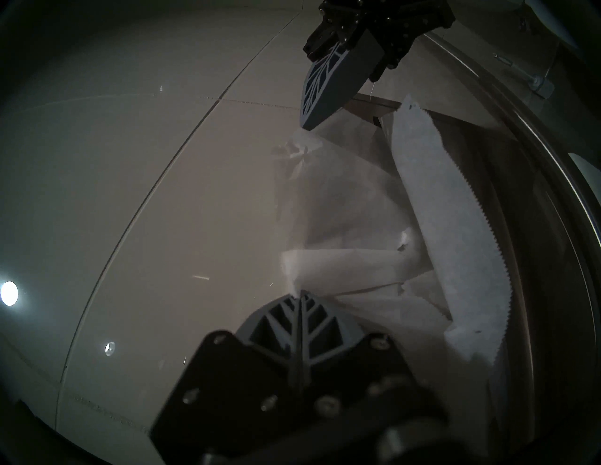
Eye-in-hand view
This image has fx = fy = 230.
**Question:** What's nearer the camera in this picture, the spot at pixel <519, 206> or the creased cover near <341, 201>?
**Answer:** the creased cover near <341, 201>

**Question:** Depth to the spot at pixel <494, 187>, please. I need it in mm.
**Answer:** roughly 213 millimetres

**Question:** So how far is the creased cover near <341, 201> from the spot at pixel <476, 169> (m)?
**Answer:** roughly 0.181 metres

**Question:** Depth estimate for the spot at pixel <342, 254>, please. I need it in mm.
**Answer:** roughly 142 millimetres

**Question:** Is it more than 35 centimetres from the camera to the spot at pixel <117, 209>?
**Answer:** no

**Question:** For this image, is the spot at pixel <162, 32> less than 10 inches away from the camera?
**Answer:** no

